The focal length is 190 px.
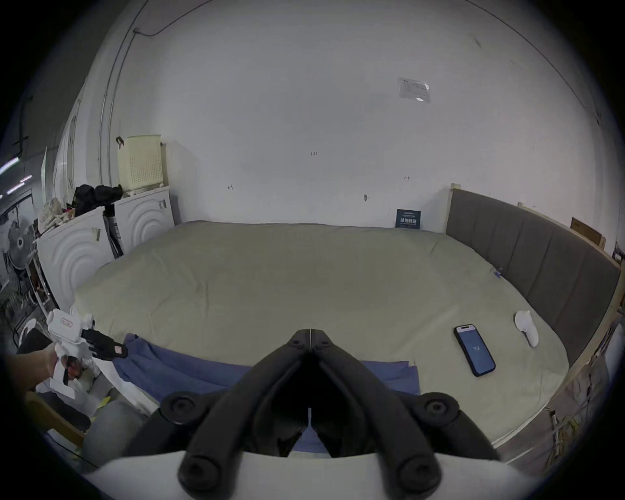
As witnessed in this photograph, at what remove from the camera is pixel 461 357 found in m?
0.28

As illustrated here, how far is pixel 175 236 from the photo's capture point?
1023 millimetres

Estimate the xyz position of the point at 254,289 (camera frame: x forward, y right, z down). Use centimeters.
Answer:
(54.3, -17.8, 11.9)

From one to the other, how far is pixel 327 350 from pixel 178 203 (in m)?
1.89

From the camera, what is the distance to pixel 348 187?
115.4 cm

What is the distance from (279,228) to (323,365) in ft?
3.52

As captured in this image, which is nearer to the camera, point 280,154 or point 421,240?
point 421,240

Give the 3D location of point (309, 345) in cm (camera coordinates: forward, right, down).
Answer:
(8.8, -0.2, 4.9)

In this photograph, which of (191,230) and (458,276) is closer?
(458,276)

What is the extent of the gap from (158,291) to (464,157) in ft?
6.03

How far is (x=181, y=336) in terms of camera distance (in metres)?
0.35

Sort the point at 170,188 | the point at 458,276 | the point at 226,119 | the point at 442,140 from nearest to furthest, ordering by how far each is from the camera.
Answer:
the point at 458,276 < the point at 442,140 < the point at 226,119 < the point at 170,188

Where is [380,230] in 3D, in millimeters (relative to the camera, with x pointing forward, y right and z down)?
(1087, 416, -124)

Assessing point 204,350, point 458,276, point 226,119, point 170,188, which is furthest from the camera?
point 170,188

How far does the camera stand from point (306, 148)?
43.02 inches

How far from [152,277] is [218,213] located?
0.92m

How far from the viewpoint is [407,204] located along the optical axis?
1.12 m

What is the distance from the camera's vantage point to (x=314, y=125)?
1.02 m

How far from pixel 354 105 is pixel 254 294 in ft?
3.98

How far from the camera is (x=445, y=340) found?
33.2 cm

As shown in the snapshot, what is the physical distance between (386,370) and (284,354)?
318 millimetres

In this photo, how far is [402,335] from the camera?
1.217 ft

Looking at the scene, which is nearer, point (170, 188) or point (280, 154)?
point (280, 154)
